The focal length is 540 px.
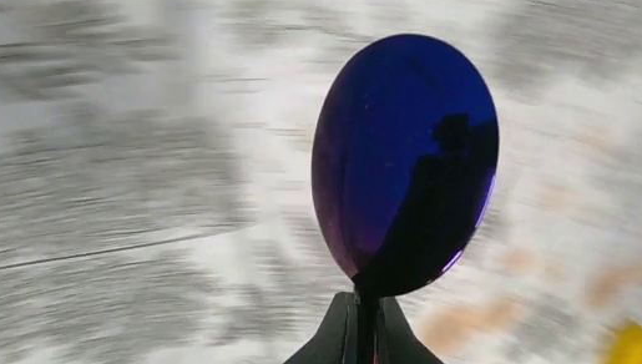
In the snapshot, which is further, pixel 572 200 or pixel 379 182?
pixel 572 200

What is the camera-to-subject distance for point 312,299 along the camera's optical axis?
247 mm

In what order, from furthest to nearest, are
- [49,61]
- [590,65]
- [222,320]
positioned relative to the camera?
1. [590,65]
2. [222,320]
3. [49,61]

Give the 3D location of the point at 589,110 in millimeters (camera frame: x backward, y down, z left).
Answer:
(-281, -39, -145)

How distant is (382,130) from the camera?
0.10m

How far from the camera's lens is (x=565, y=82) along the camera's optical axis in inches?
10.31

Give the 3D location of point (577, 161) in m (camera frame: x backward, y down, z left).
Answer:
(-0.298, -0.012, -0.148)

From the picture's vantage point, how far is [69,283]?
7.43 inches

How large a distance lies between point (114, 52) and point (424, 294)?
0.19 metres

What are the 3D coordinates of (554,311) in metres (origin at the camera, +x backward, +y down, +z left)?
(-0.370, 0.094, -0.171)

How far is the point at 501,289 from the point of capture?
0.32m

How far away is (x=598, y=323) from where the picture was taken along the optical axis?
0.42 meters

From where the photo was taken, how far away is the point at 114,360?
21.1 cm

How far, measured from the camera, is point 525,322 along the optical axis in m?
0.36

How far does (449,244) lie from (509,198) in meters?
0.19

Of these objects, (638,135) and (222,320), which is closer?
(222,320)

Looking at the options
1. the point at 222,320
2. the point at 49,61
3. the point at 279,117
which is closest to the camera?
the point at 49,61

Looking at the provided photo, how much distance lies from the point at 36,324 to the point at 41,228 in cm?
3.8

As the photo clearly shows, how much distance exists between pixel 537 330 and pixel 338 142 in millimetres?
328

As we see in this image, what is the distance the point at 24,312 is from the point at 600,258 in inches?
13.87

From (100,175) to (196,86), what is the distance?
0.04 metres

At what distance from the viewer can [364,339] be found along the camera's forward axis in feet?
0.34

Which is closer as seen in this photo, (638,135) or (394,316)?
(394,316)
